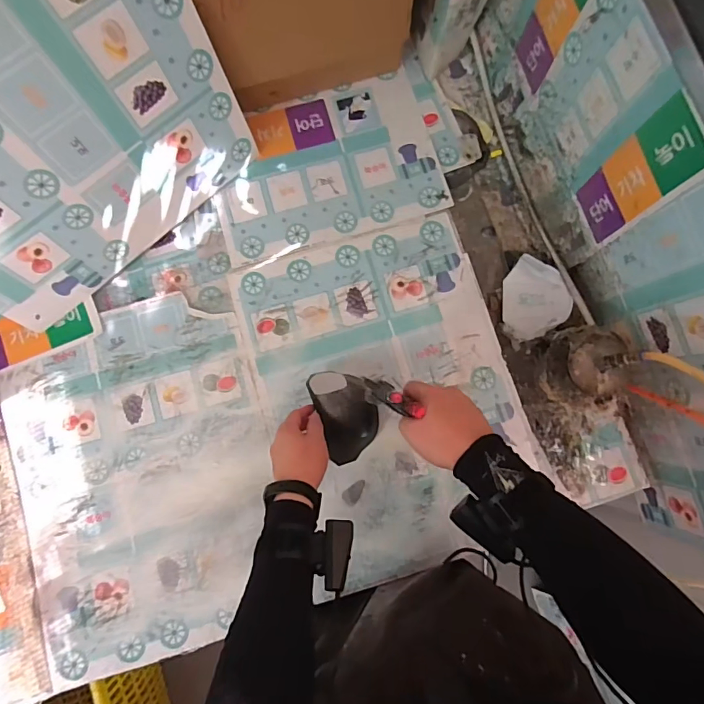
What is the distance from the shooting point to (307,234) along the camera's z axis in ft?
2.540

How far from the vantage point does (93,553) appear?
684 mm

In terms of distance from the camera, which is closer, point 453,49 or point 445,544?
point 445,544

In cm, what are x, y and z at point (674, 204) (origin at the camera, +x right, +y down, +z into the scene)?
(37.2, -17.0, 52.0)

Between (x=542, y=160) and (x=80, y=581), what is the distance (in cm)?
97.4

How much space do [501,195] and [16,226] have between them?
73.7 centimetres

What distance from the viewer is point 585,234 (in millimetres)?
691

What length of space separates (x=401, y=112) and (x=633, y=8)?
384 mm

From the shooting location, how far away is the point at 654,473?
2.340 ft

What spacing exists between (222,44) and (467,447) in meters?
0.637

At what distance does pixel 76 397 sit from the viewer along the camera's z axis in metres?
0.722

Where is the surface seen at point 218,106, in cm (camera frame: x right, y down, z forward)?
(-20.1, -36.9, 67.9)

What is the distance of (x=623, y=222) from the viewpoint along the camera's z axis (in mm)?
609

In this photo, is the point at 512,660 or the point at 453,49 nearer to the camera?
the point at 512,660

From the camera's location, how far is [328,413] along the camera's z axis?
0.695 m

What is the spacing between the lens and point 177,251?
0.769 m

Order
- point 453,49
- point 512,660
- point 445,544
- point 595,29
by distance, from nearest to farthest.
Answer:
point 512,660 < point 595,29 < point 445,544 < point 453,49

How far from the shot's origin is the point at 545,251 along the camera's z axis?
2.472 ft

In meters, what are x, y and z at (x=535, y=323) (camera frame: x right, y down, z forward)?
(0.291, -0.045, 0.715)

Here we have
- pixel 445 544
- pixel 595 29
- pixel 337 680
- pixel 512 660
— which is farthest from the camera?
pixel 445 544

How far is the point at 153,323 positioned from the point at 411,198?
1.574ft

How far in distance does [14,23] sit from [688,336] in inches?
33.08

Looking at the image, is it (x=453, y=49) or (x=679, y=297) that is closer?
(x=679, y=297)
